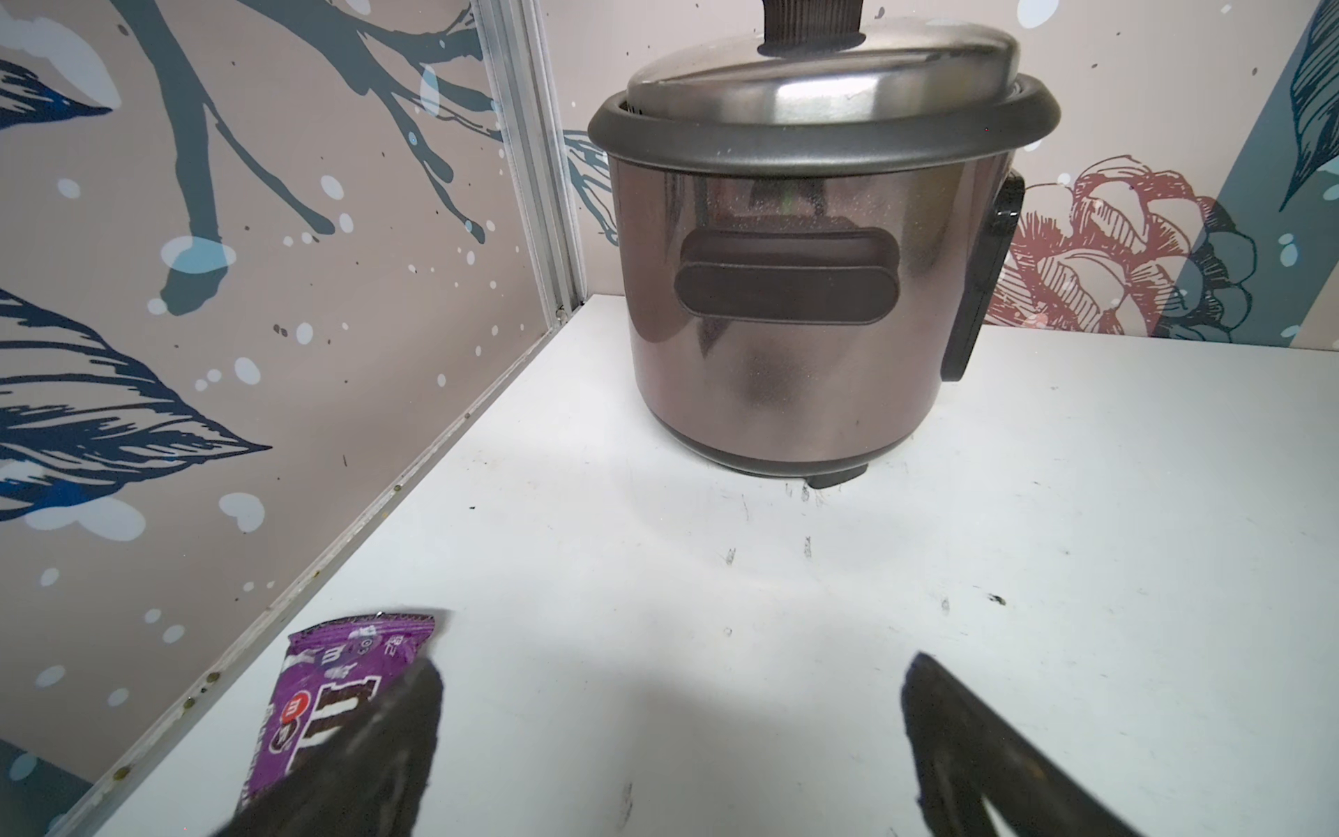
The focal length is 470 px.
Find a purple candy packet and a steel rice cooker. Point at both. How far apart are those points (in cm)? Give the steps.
Purple candy packet: pixel (346, 658), depth ≈ 19.7 cm
Steel rice cooker: pixel (820, 190), depth ≈ 16.3 cm
Offset in the image plane ≈ 25.3 cm
Depth offset = 19.7 - 16.3 = 3.4 cm
Distance = √(offset in the image plane² + depth offset²) = √(25.3² + 3.4²) = 25.5 cm
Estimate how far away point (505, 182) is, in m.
0.45
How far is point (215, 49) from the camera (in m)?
0.24
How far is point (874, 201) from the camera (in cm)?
16.6
